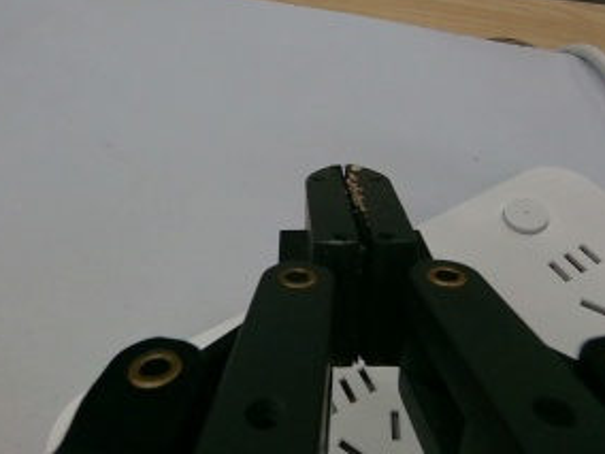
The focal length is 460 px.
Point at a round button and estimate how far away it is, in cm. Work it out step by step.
Position in the image: (527, 218)
Endpoints: (511, 202), (539, 231)
Size in pixels = √((539 − 511)² + (231 − 202)²) = 40 px
Actual size ≈ 1.5 cm
Distance from the camera = focal length × actual size / size in pixels = 460 × 1.5 / 40 = 17.2 cm
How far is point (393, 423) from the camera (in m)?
0.128
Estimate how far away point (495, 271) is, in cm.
15.7
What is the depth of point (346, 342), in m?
0.082
